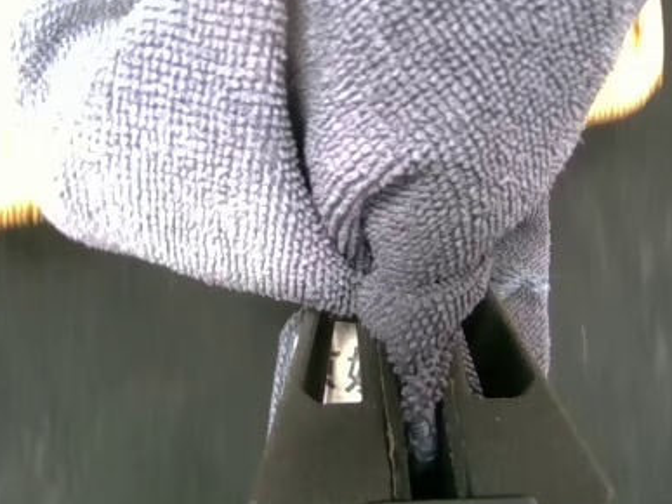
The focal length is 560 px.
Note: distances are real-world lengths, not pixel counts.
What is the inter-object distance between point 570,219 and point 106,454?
261 mm

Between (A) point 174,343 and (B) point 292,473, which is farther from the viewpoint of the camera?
(A) point 174,343

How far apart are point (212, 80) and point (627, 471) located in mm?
325

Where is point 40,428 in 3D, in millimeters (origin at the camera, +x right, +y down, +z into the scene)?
(-135, 80, 257)

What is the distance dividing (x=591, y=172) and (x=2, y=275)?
298 millimetres

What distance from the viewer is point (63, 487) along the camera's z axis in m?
0.259

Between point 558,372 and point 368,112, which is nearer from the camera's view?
point 368,112

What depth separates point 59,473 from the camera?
259 millimetres

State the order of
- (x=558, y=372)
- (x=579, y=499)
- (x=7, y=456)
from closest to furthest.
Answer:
1. (x=579, y=499)
2. (x=7, y=456)
3. (x=558, y=372)

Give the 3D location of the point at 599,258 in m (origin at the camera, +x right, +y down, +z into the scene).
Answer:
(0.144, 0.003, 0.303)

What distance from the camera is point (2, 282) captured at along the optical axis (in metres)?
0.254

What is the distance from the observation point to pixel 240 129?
0.250 ft

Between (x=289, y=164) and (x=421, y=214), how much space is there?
0.77 inches

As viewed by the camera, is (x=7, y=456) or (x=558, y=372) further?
(x=558, y=372)

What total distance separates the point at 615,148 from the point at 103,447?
303mm

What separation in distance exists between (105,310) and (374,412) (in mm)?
214

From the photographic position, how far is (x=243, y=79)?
0.242ft

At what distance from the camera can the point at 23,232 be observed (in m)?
0.256

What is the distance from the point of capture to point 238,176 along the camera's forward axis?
0.079 metres

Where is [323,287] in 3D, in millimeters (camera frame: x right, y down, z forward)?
(-2, 5, 84)

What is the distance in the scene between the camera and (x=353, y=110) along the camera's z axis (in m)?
0.072

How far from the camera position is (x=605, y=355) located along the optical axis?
30.4 cm

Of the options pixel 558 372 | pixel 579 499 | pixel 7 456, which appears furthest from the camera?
pixel 558 372
